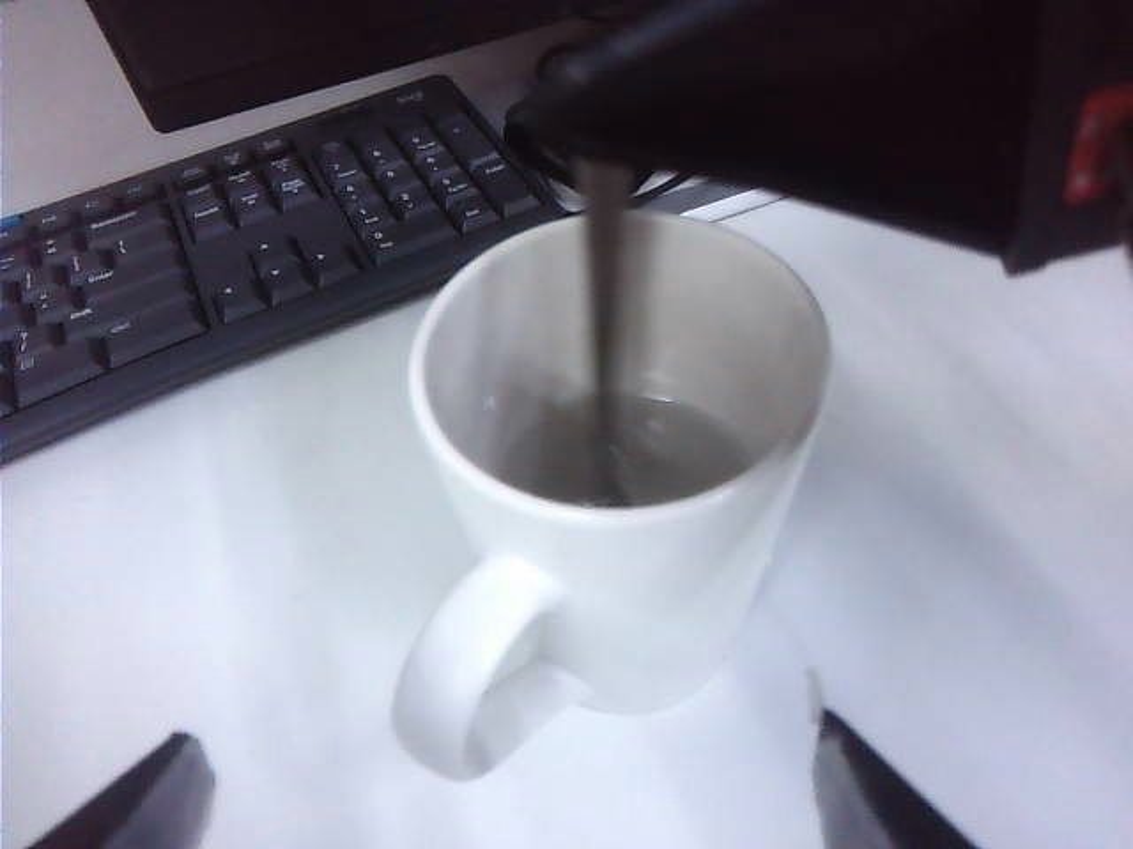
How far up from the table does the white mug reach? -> I'd say 12.3 cm.
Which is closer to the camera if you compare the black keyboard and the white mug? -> The white mug sits closer.
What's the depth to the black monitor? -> Estimated at 28.4 cm.
